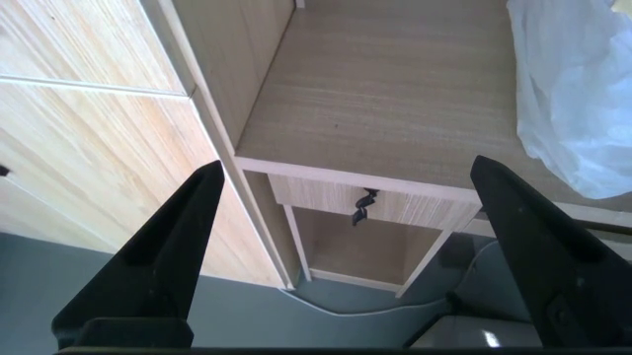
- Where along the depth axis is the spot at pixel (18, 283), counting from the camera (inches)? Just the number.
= 42.7
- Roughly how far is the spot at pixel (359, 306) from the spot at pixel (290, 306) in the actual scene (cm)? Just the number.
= 21.8
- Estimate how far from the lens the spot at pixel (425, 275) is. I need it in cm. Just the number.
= 104.3
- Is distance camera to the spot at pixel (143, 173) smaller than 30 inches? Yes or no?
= yes
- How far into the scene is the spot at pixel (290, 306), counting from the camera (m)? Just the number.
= 1.008
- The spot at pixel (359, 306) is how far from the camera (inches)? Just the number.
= 39.4
